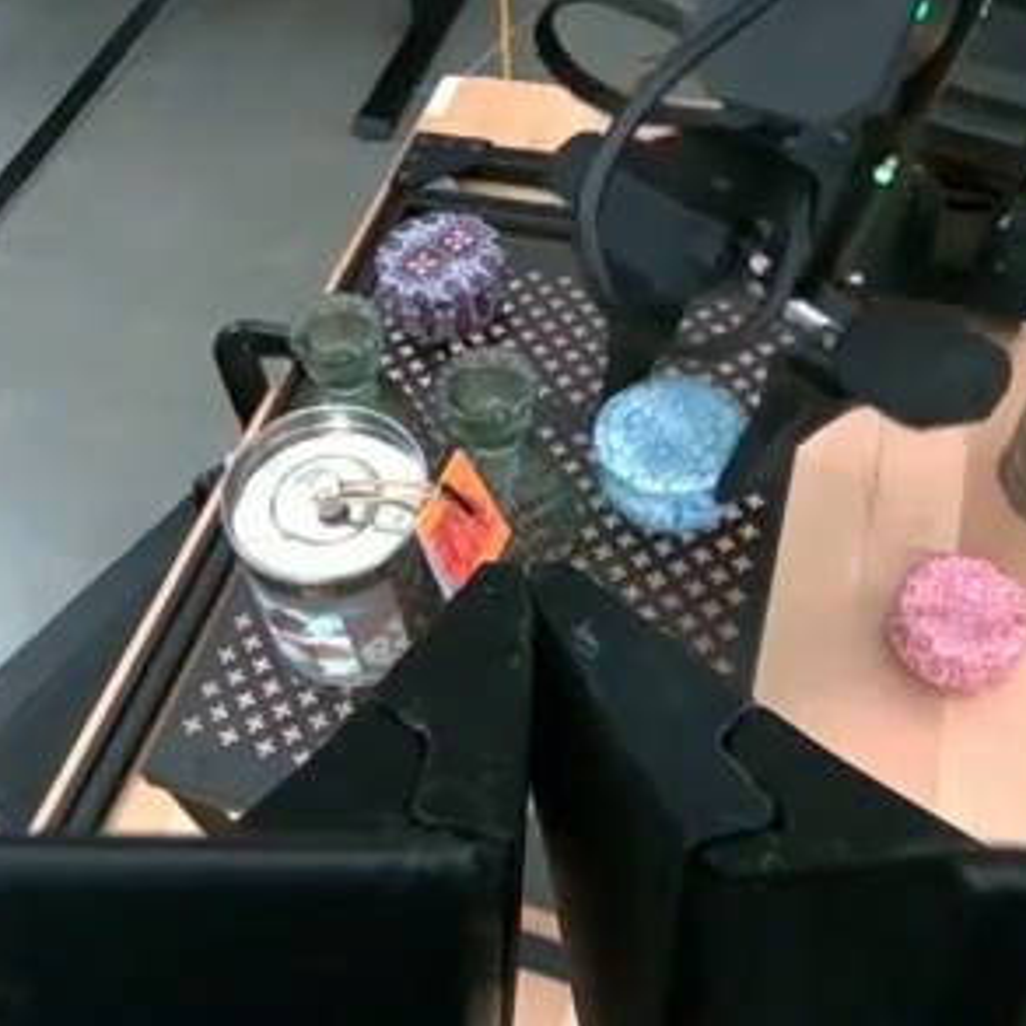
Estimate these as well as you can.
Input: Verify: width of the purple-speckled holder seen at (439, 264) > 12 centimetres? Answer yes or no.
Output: No
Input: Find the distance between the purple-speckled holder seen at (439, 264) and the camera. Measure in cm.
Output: About 54.1 centimetres
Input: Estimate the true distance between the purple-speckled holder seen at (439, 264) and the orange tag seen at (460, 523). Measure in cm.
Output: About 17.3 centimetres
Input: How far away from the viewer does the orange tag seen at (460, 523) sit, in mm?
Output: About 408 millimetres
